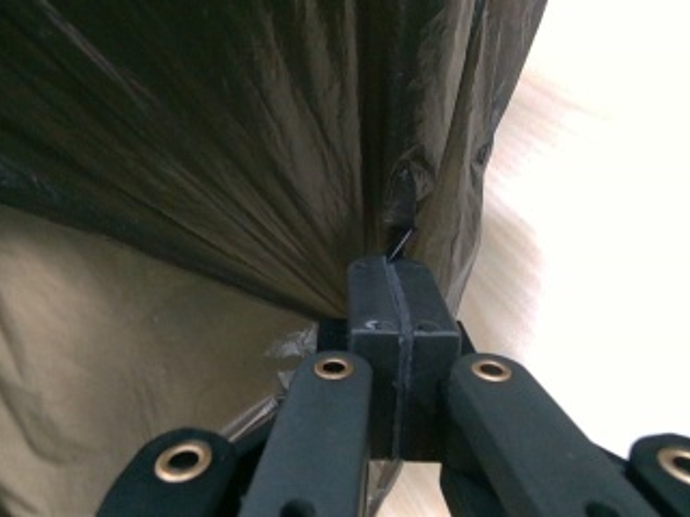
Measured from the camera, the farther of the spot at <576, 31> and the spot at <423, 354> is the spot at <576, 31>.
Straight-line distance, the spot at <423, 354> to the spot at <173, 477>: 0.043 m.
The spot at <486, 380> has a depth from the camera of 0.070 m.
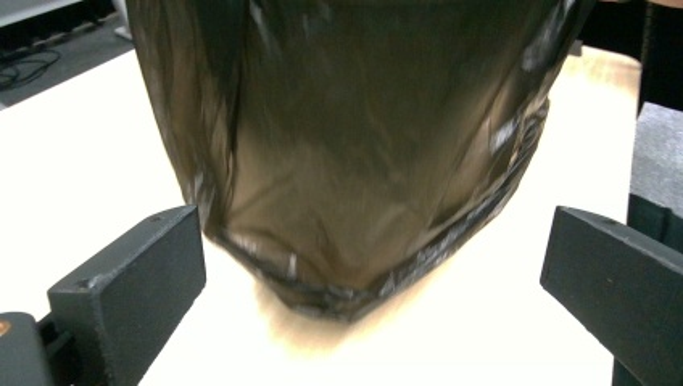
Measured from the camera, the farther of the spot at <113, 42> and the spot at <390, 307> is the spot at <113, 42>.
Straight-line distance, the spot at <572, 203> to the spot at <113, 42>: 2.284 m.
The spot at <33, 55> has a depth from the camera of 1.785 m.
